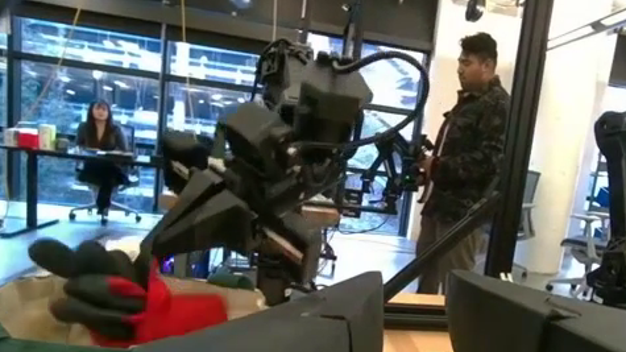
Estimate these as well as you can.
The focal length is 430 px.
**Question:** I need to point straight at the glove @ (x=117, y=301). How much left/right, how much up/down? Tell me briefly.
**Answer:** Just 7.6 inches left and 4.0 inches down.

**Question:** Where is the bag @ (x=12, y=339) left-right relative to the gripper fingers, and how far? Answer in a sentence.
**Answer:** It comes to 9.2 inches left.

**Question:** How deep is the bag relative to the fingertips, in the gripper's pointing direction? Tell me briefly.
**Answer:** 4.7 inches.

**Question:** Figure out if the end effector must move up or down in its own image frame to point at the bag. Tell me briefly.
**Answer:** Down in the wrist-cam view.

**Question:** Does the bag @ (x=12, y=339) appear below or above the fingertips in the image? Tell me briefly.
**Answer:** The bag @ (x=12, y=339) appears below the fingertips in the image.

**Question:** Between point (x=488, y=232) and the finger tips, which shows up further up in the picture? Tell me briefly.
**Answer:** In the picture, point (x=488, y=232) appears further up.

